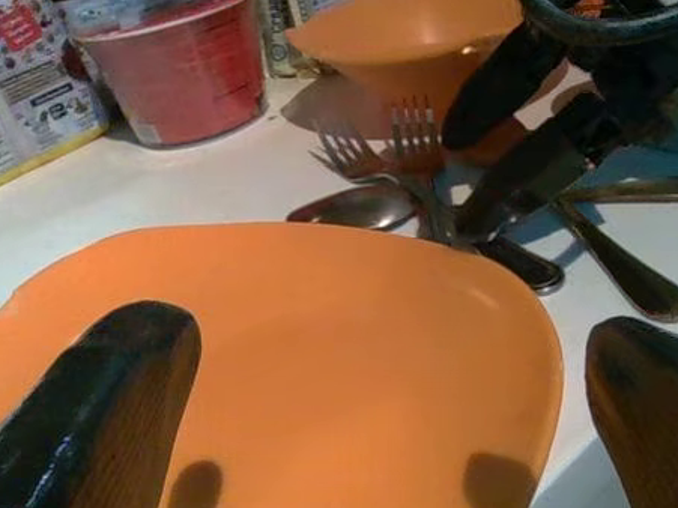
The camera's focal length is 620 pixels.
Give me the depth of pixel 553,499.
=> ~6.4 inches
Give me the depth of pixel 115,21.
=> ~18.5 inches
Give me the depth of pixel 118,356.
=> ~3.0 inches
